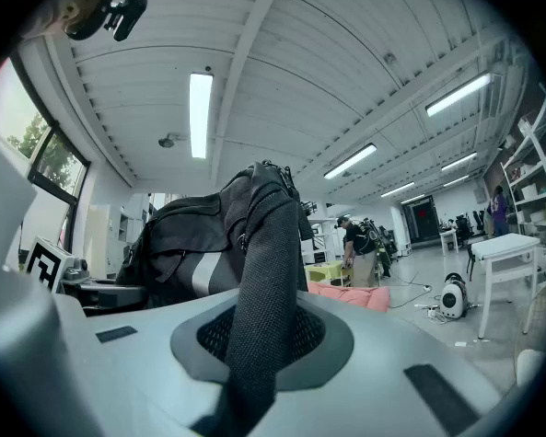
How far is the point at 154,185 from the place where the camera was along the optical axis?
2538 millimetres

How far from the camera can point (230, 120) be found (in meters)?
1.642

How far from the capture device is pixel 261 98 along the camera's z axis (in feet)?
4.620

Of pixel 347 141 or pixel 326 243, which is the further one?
pixel 326 243

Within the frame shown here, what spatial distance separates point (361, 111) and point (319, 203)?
10.645 ft

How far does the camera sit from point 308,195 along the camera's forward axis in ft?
14.680

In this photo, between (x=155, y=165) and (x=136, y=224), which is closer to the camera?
(x=155, y=165)

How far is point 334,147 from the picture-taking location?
7.574 feet

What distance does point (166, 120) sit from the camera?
4.465 ft

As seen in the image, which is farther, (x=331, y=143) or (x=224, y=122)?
(x=331, y=143)

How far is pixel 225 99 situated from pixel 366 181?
445.8cm

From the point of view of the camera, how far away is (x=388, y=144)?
2.284 metres

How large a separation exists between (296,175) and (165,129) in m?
2.855

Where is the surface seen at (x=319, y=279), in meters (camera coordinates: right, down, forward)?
(0.983, 1.257, 2.681)

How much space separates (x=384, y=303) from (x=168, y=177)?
3.831 meters

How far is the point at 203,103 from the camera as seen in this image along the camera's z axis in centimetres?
102.8

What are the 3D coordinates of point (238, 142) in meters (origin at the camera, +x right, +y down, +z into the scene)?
(-0.565, -1.261, 2.085)
